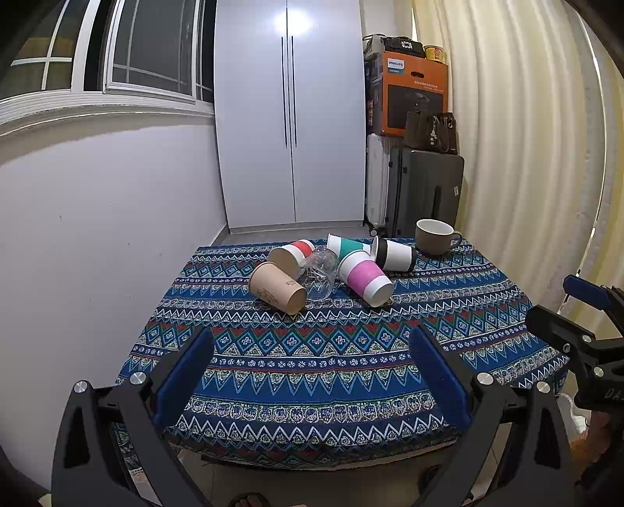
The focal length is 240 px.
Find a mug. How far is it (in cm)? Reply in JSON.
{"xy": [434, 238], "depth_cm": 52.2}
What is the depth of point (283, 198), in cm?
163.3
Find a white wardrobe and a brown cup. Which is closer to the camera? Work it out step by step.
White wardrobe: at (291, 104), depth ≈ 130.6 cm
Brown cup: at (269, 284), depth ≈ 39.3 cm
Comparison: 39.3 < 130.6
Answer: brown cup
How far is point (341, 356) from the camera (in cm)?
32.5
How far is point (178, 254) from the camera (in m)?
1.02
